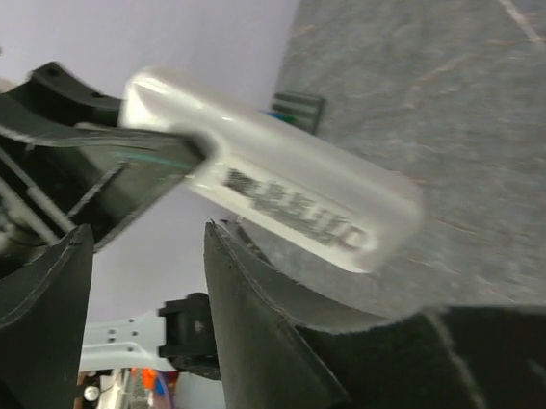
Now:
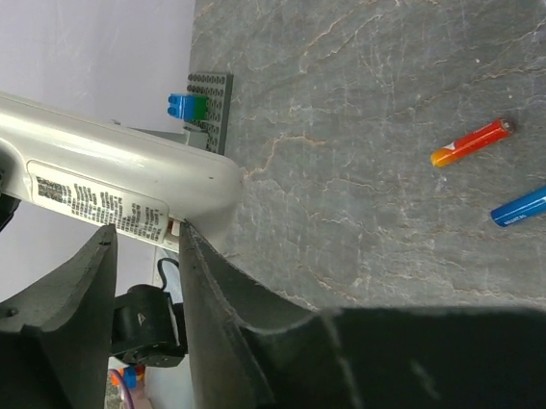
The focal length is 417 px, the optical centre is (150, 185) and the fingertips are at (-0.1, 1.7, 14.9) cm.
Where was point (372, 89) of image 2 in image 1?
[493, 133]
